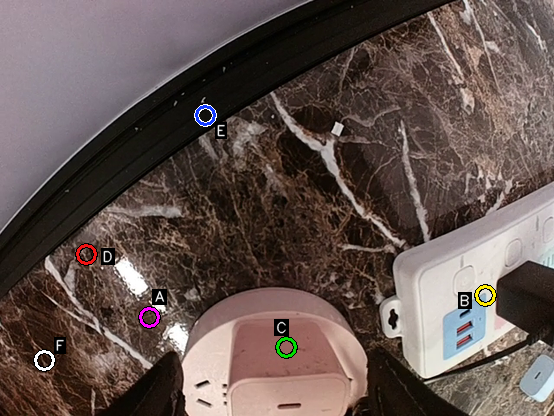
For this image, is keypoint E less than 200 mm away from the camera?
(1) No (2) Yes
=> 2
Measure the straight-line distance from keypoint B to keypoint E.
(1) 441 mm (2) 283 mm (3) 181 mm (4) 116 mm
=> 3
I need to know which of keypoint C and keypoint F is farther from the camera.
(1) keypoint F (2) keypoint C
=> 1
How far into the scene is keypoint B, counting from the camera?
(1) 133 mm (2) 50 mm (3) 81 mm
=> 1
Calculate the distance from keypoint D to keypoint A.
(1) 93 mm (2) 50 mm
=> 2
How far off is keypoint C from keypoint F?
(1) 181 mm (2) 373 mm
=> 1
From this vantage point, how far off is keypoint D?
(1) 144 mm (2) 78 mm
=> 1
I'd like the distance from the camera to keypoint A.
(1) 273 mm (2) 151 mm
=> 2
